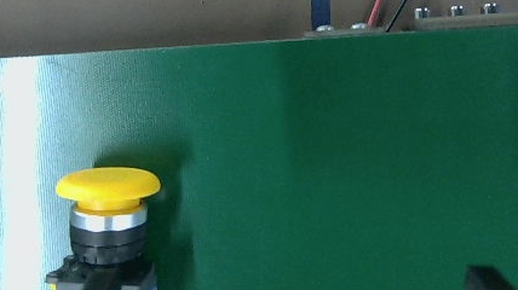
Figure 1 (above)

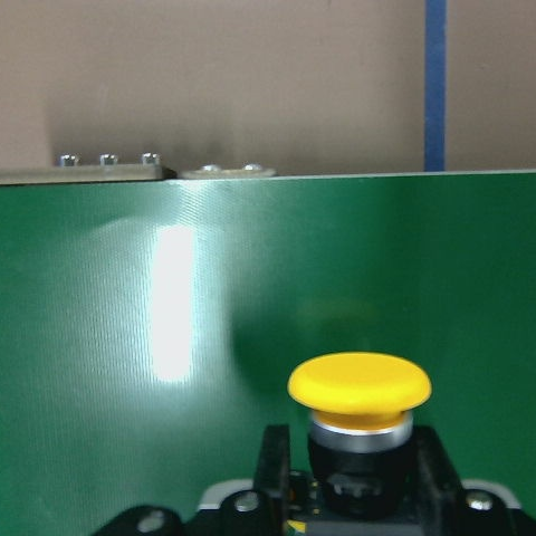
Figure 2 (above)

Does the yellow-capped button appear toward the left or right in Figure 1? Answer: Left.
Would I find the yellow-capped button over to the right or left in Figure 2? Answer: Right.
